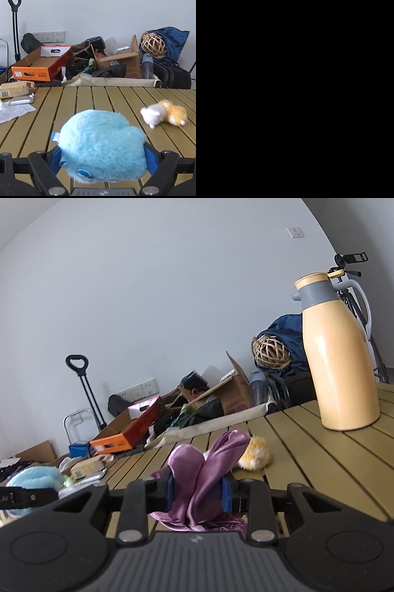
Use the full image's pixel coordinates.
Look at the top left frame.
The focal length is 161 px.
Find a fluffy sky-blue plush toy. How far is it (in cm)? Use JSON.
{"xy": [103, 146], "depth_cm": 11.7}
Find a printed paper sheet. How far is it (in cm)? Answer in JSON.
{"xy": [7, 114], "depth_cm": 45.1}
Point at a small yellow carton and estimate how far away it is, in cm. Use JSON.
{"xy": [13, 90], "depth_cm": 56.0}
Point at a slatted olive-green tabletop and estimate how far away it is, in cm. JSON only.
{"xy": [84, 101], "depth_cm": 57.2}
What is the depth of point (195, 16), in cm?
113.1
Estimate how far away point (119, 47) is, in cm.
109.2
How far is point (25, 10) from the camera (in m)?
0.97
